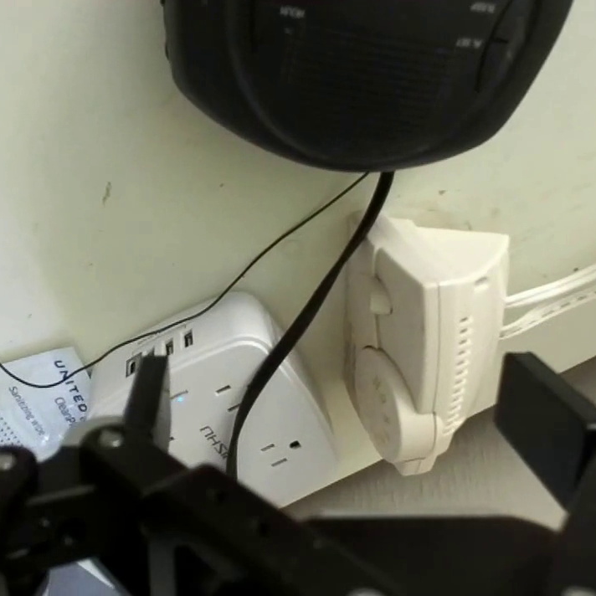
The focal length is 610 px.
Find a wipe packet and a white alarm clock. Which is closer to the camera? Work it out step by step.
Wipe packet: at (6, 403), depth ≈ 31.8 cm
White alarm clock: at (424, 328), depth ≈ 23.9 cm
Depths: 23.9 < 31.8
Answer: white alarm clock
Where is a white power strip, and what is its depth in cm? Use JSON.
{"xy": [202, 379], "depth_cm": 27.6}
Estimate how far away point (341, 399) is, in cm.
34.7
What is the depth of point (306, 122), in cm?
20.9
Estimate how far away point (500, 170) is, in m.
0.276
